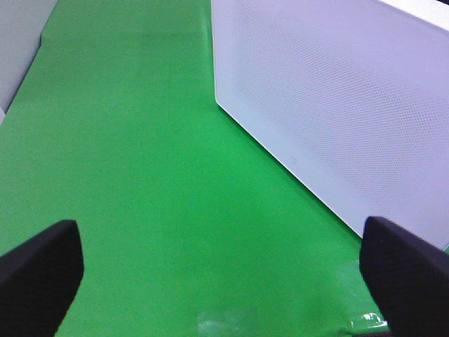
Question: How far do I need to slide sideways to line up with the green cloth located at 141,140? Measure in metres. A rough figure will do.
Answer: Probably 0.11m to the left.

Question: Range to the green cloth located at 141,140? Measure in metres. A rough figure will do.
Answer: I'd say 0.50m.

